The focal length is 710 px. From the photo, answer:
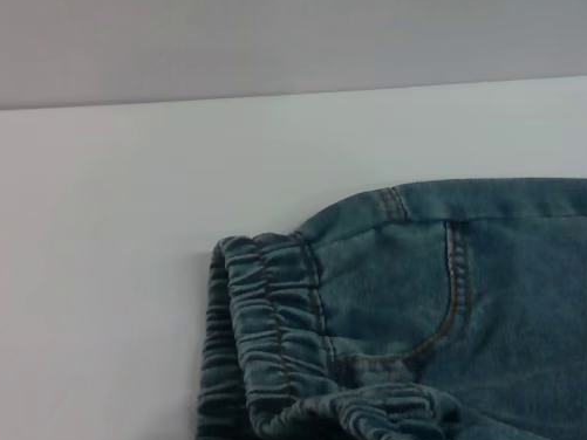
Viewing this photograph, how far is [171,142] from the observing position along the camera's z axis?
0.469 metres

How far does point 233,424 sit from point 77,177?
7.66 inches

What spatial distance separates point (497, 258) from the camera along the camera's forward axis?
428 millimetres

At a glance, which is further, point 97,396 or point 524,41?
point 524,41

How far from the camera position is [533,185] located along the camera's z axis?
459 millimetres

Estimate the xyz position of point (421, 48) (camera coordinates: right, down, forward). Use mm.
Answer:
(85, -115, 484)

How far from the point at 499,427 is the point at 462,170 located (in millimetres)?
184

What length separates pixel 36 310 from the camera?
0.381 m

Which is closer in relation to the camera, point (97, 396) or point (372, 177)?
point (97, 396)

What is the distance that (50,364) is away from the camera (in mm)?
361

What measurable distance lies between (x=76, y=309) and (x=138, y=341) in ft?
0.131

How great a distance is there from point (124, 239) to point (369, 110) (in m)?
0.196

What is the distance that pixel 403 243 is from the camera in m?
0.415

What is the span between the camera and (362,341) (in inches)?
14.73

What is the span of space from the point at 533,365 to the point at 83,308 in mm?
241

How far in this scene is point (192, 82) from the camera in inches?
18.95

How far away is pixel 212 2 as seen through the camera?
1.409 ft

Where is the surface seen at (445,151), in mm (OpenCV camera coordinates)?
(100, -45, 480)

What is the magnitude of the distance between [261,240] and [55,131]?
169 mm

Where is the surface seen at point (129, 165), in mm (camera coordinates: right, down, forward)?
(-105, -35, 452)

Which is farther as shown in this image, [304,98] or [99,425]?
[304,98]
